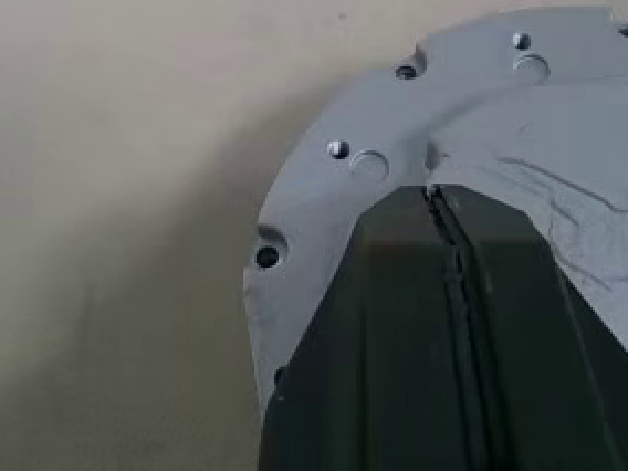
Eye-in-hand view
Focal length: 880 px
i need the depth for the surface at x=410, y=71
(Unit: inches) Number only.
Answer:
4.8
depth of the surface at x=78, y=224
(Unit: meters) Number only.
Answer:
0.136
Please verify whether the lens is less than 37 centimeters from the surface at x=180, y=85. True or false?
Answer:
true
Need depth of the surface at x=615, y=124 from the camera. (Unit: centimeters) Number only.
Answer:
11.5
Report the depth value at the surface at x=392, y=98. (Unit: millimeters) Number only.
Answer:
117
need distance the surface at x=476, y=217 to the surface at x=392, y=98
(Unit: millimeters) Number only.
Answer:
40
